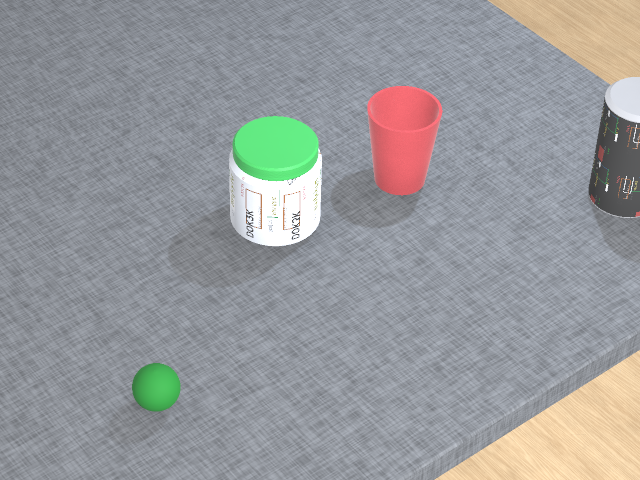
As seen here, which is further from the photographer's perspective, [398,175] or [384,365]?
[398,175]

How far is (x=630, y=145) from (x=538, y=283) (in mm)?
149

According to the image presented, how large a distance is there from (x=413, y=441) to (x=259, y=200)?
0.27 m

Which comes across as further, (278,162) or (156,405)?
(278,162)

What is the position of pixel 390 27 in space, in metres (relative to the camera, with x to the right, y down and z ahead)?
(0.075, -0.227, 1.754)

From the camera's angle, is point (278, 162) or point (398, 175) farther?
point (398, 175)

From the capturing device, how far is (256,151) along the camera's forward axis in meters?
1.45

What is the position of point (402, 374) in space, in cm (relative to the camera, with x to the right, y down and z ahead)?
(7.0, 11.4, 138.8)

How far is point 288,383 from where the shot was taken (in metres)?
1.38

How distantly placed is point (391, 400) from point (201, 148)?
1.206 ft

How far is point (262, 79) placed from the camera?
66.25 inches

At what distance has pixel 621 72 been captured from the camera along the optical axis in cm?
298.0

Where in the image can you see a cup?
(400,148)

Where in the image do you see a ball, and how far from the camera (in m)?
(156, 387), 1.325 m

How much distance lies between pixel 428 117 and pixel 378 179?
0.07 meters

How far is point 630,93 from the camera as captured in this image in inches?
58.25

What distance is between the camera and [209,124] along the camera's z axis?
5.340ft

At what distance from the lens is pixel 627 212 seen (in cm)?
152.9

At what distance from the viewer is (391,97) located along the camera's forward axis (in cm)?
154.3
